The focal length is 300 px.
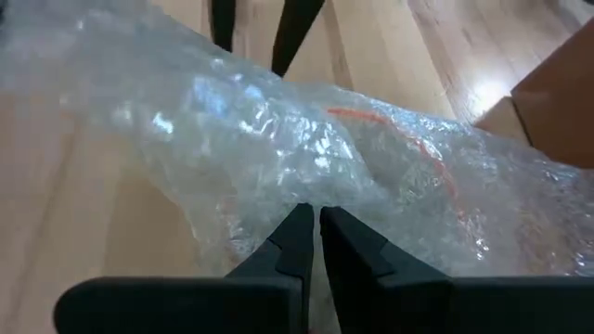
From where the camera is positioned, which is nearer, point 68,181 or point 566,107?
point 68,181

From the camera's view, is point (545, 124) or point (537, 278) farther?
point (545, 124)

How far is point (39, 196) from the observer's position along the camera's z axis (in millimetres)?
136

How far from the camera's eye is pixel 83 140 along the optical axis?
0.497ft

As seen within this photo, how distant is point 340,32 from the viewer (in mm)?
219

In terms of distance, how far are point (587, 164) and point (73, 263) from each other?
0.987ft

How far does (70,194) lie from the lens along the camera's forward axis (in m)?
0.14

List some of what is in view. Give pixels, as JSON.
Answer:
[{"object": "bubble wrap", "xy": [311, 189]}]

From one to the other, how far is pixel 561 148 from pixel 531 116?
0.102ft

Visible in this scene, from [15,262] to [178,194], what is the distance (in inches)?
2.72

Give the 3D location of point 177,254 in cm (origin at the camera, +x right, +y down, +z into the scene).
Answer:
(-5.4, 3.9, 13.6)

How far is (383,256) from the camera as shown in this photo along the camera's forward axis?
66 millimetres

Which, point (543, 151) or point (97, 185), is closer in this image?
point (97, 185)

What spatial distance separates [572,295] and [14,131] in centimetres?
20.8

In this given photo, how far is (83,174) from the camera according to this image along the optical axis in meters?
0.14

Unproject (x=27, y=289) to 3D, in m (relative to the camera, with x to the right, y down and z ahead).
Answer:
(-0.109, 0.049, 0.121)

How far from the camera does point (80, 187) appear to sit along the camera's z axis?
0.14 meters

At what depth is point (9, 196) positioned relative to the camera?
134mm
